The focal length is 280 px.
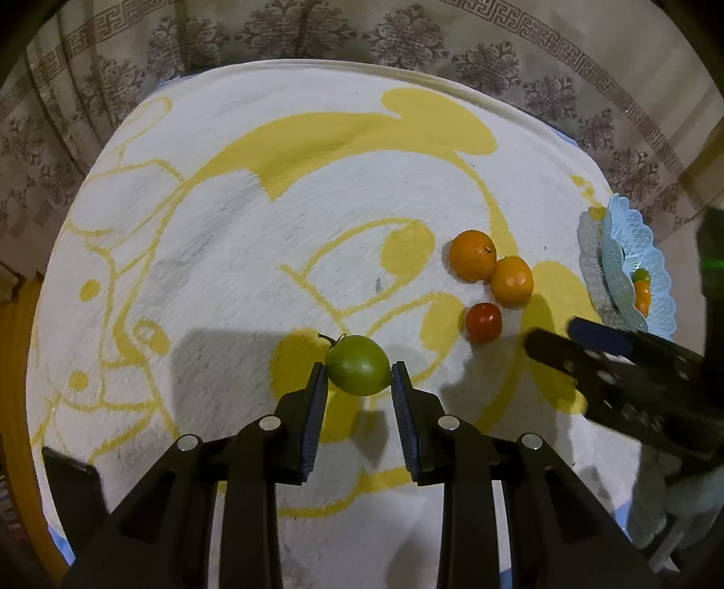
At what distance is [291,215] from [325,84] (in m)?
0.211

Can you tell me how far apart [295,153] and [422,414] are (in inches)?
8.88

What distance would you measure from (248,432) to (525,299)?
0.700ft

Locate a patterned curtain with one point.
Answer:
[362, 32]

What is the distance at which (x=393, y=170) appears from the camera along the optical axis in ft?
0.766

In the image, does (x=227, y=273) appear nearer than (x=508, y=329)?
Yes

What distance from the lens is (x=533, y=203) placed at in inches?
10.27

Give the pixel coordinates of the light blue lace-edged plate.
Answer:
[652,253]

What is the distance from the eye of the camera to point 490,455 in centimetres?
6.3

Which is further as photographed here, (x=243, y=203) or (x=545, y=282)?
(x=545, y=282)

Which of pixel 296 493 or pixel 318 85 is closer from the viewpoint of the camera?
pixel 296 493

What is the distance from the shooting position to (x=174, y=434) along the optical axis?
5.46 inches

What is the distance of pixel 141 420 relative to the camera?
0.442 ft

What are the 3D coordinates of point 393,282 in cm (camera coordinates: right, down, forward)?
(2.5, -1.2, 20.0)

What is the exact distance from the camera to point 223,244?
7.22 inches

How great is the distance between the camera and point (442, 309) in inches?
7.89

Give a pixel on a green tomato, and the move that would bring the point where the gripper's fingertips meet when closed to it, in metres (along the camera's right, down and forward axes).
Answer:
(357,364), offset (0.000, -0.006, -0.012)

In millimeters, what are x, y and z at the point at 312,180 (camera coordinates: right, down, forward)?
(-38, -98, 213)

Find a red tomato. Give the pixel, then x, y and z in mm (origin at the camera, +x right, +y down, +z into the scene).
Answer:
[483,323], at (89, 17, 184)

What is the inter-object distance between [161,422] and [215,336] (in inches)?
2.94

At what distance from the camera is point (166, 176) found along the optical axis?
18.9 cm
